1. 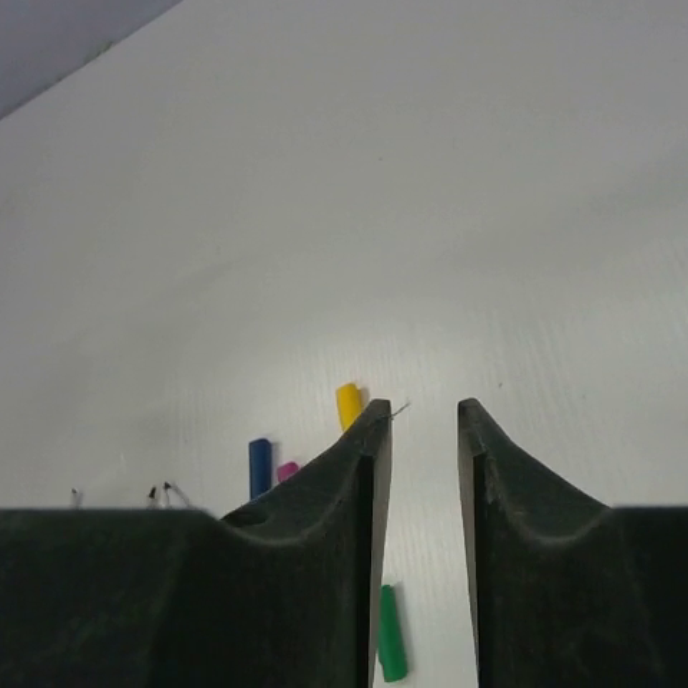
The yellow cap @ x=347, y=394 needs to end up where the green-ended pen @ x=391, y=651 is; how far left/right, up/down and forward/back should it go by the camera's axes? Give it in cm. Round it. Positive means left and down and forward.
(-3, +12, -4)
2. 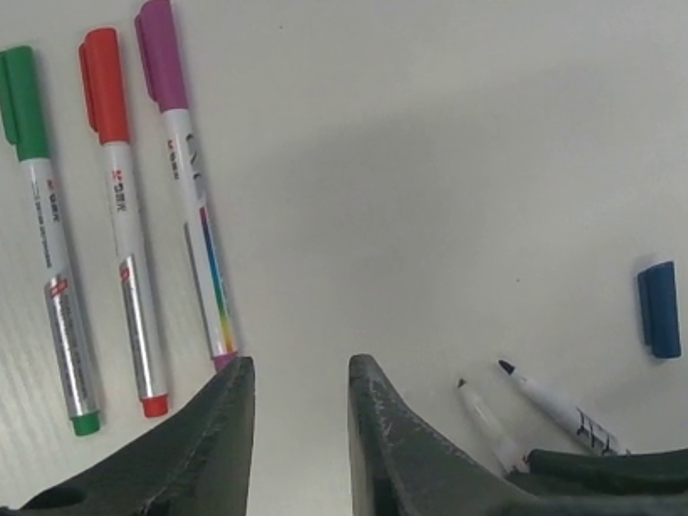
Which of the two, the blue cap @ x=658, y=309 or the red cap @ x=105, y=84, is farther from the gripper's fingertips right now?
blue cap
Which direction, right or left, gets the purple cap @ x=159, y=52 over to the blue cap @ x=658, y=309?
right
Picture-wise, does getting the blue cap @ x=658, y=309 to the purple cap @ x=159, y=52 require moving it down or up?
up
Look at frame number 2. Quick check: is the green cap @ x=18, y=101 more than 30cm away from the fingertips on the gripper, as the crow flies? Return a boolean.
false
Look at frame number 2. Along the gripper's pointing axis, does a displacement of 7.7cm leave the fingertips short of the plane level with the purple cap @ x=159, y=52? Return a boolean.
true
